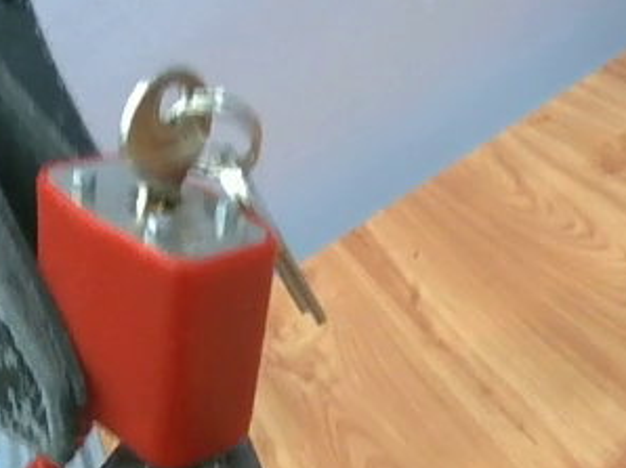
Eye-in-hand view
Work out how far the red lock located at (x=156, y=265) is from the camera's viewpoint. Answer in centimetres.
About 10.1 centimetres.
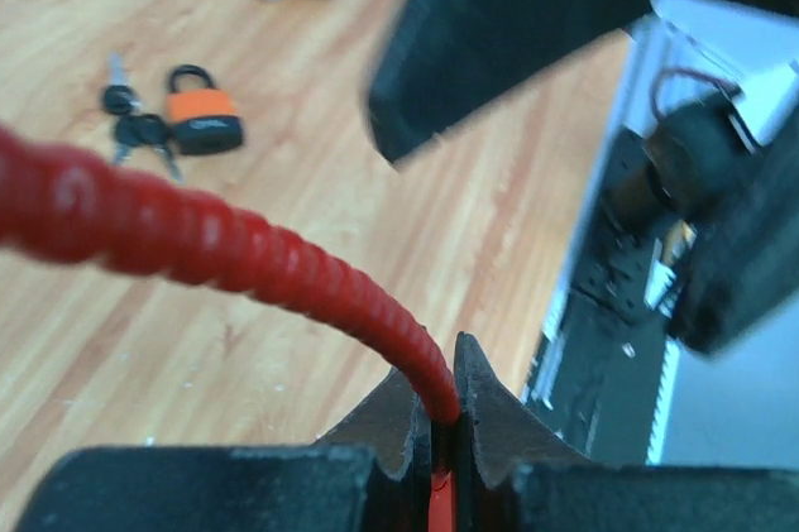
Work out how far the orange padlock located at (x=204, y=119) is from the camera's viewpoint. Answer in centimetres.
About 37.3 centimetres.
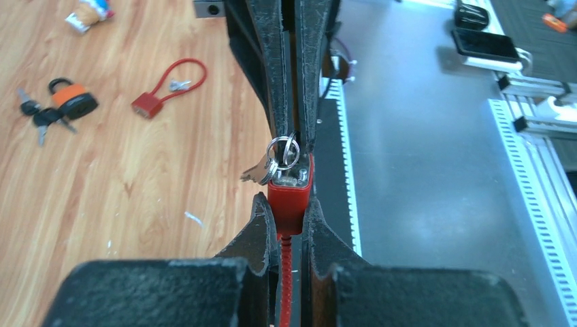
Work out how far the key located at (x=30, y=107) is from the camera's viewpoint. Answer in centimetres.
About 40.9 centimetres.
